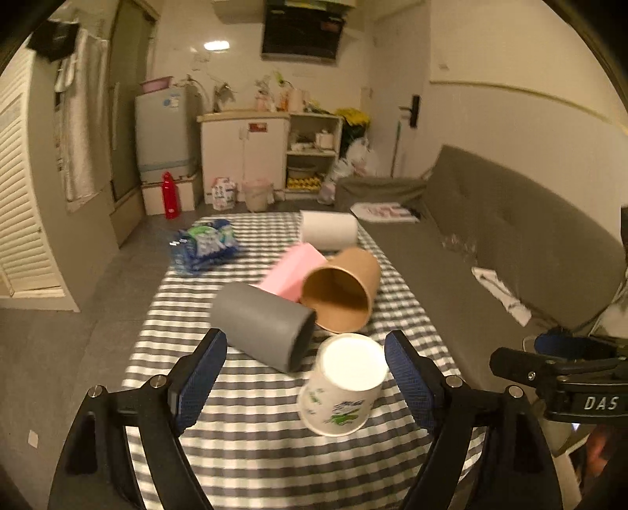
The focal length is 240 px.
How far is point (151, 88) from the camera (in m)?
1.217
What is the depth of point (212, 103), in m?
1.754
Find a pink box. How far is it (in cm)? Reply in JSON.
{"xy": [293, 275], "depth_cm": 29.0}
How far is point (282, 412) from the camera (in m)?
0.197
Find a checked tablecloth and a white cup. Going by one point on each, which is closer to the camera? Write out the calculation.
Checked tablecloth: pixel (251, 432), depth: about 17.6 cm
White cup: pixel (330, 230), depth: about 40.5 cm
Depths: 17.6 < 40.5
Closer to the camera: checked tablecloth
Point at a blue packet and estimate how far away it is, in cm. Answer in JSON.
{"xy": [204, 245], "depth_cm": 34.7}
